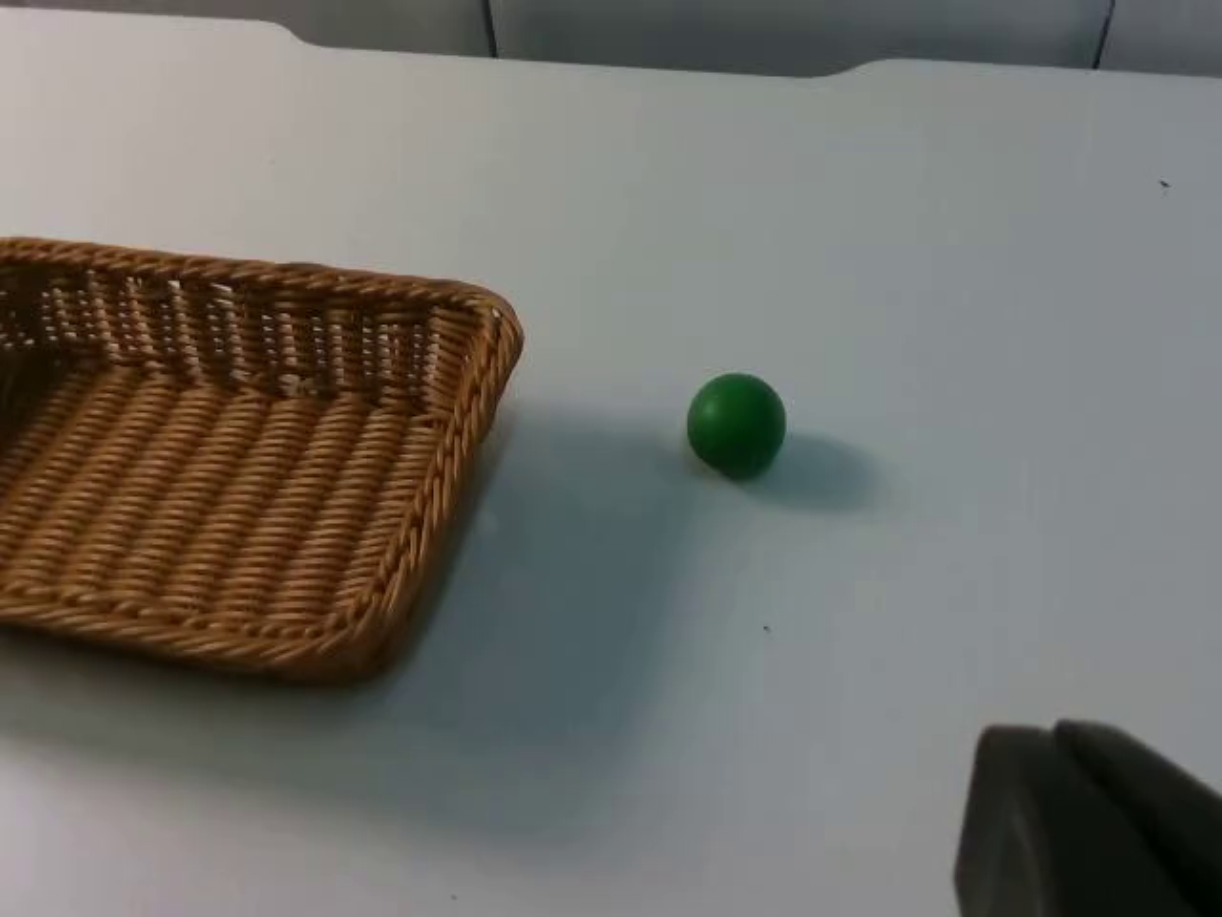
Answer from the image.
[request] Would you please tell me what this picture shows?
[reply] A brown woven basket and a green ball rest on a white surface, with part of a dark object, likely the gripper, at the lower right.
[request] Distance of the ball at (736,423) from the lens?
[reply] Close to 49.7cm.
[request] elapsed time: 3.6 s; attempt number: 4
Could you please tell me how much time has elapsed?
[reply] The elapsed time is 3.6 s.
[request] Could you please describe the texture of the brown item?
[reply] It has a woven, wicker-like texture with a braided rim.
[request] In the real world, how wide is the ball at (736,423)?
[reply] Maybe 4.4cm.
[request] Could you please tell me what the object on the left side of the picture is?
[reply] A woven basket
